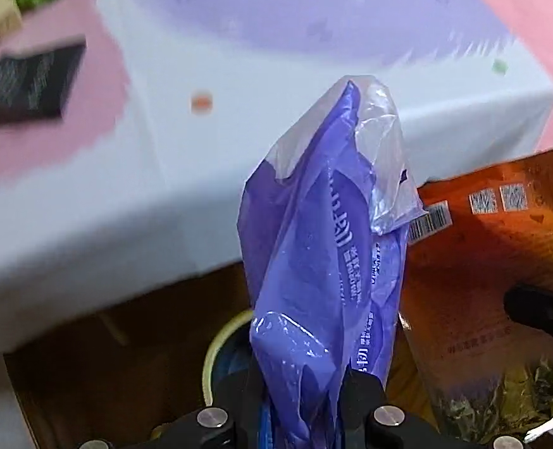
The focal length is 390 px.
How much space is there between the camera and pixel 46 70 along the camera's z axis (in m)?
0.19

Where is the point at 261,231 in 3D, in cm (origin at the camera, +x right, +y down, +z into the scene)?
(-0.4, 0.2, 10.2)

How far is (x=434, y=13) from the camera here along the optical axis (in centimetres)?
25.0

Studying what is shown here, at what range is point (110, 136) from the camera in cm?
18.3

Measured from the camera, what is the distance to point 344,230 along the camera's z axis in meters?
0.09

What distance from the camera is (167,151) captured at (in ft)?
0.60

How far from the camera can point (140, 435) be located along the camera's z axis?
67.0cm

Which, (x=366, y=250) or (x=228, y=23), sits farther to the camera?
(x=228, y=23)

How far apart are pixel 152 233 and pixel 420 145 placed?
0.538 feet

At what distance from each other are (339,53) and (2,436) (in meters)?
0.76

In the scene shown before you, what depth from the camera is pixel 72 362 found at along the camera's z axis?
70.9cm

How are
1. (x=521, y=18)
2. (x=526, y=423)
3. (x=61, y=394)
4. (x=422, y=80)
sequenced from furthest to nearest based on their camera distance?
(x=61, y=394) → (x=521, y=18) → (x=422, y=80) → (x=526, y=423)

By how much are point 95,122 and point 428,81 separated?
0.20m

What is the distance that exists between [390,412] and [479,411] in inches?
5.40

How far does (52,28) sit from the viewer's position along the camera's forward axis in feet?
0.70

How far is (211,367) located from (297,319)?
1.687ft

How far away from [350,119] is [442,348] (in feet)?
0.44

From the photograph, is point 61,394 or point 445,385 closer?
point 445,385

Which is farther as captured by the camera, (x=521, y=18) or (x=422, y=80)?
(x=521, y=18)

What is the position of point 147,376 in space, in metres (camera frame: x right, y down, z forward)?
(-0.265, 0.304, 0.716)

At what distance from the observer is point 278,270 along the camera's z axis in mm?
87

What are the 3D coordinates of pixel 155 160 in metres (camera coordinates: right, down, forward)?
(-0.058, -0.031, 0.180)

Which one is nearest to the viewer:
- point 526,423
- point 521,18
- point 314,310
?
point 314,310
